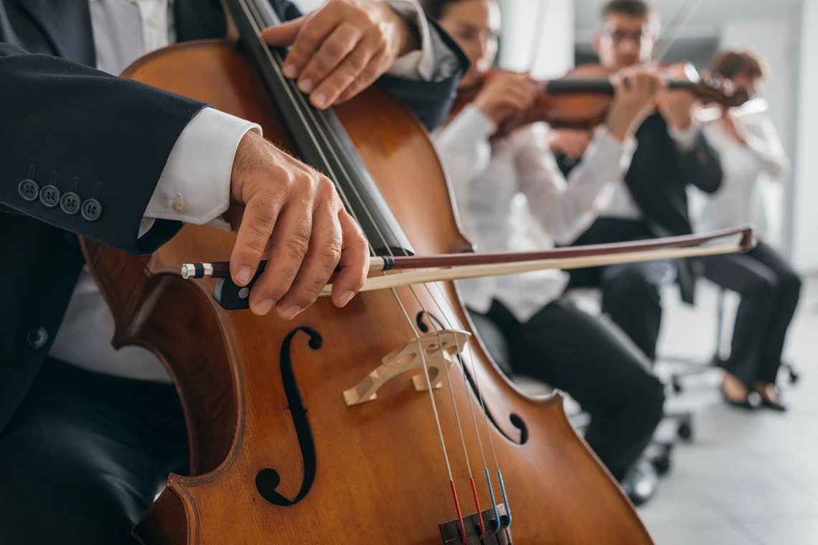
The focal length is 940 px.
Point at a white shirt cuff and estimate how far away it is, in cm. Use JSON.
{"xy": [199, 171], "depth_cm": 65.0}
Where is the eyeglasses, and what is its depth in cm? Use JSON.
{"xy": [627, 36], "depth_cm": 209.0}
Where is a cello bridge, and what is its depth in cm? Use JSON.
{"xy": [412, 361], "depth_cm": 70.3}
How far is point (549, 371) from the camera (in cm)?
136.2
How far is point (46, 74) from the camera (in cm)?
67.1
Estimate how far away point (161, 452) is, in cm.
85.6
